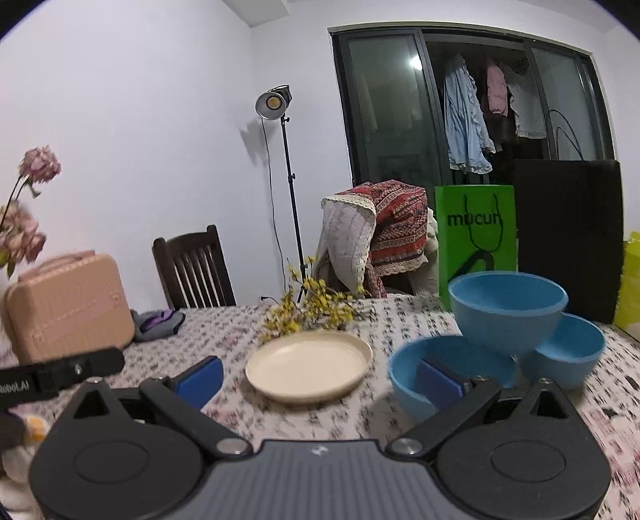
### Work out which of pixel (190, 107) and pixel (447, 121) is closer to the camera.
pixel (190, 107)

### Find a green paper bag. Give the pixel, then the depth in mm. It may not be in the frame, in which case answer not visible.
(476, 236), 572 millimeters

